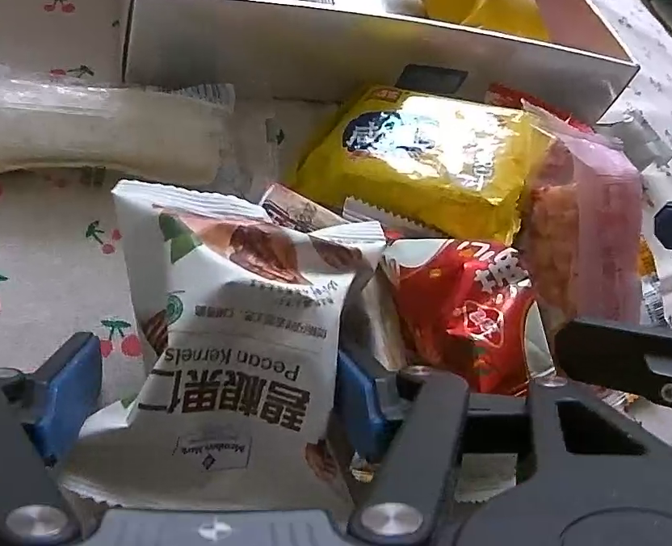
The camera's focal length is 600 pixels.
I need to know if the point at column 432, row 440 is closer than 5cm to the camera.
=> No.
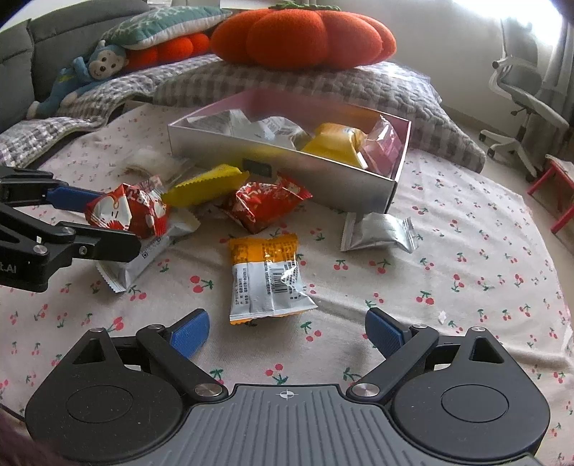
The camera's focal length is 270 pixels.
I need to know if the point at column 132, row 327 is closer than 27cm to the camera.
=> Yes.
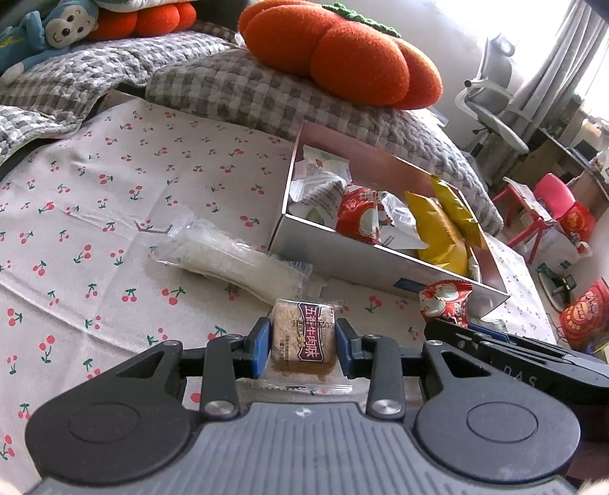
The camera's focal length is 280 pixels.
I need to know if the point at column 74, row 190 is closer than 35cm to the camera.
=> Yes.
